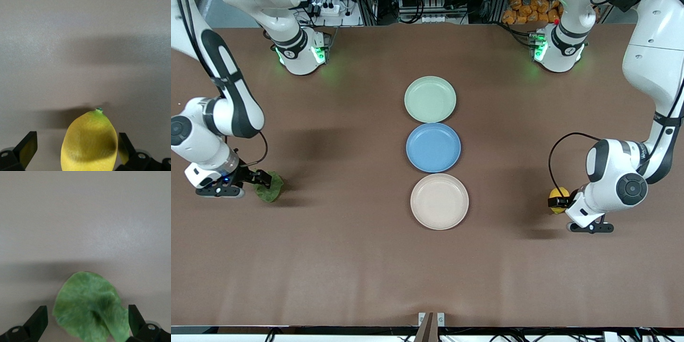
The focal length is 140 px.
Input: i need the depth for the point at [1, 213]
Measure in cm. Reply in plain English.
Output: It's about 21.8 centimeters away.
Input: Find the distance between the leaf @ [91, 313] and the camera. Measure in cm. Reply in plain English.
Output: Depth: 21.5 centimeters.
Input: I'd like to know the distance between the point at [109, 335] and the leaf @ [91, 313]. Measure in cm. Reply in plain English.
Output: That's roughly 4.6 centimeters.
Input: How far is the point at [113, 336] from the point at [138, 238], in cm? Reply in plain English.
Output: They're about 15.7 centimeters apart.
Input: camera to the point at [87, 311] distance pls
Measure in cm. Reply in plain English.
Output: I'd estimate 21.5 centimeters.
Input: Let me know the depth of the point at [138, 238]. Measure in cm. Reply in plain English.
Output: 20.5 centimeters.
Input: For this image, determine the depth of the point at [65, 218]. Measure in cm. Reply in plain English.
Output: The camera is 21.2 centimeters from the point at [65, 218].
